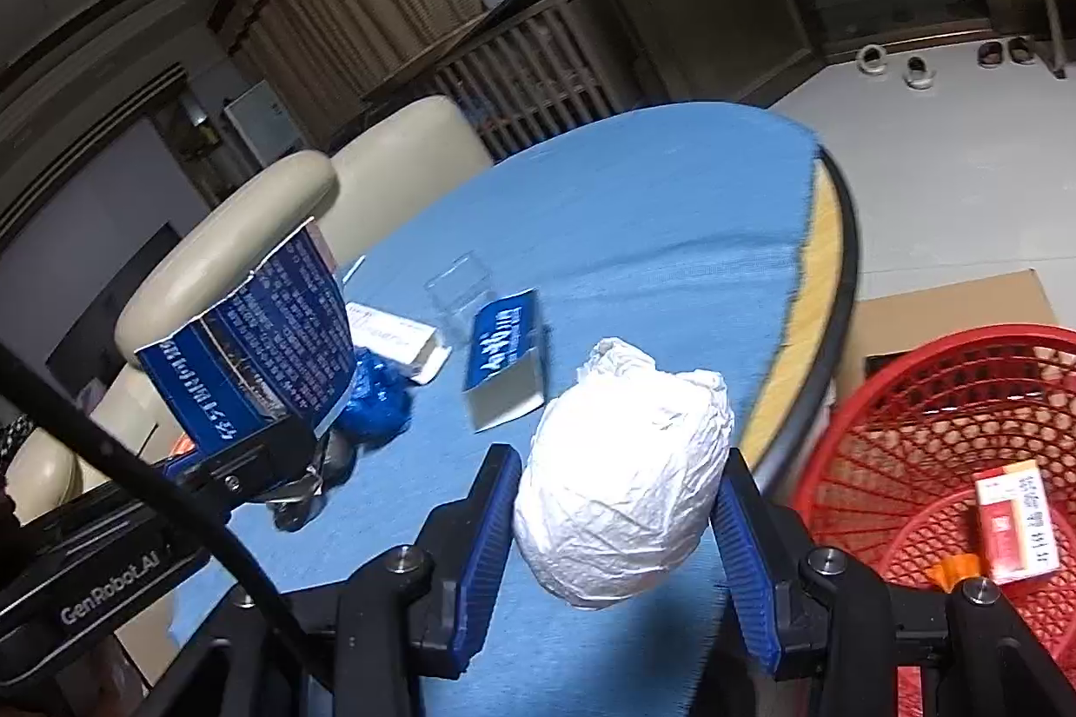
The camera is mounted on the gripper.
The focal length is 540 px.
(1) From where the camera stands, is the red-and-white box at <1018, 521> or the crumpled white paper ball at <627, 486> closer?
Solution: crumpled white paper ball
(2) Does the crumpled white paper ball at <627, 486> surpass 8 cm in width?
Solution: Nope
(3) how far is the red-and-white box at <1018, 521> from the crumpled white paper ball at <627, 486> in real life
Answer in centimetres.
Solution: 31.7
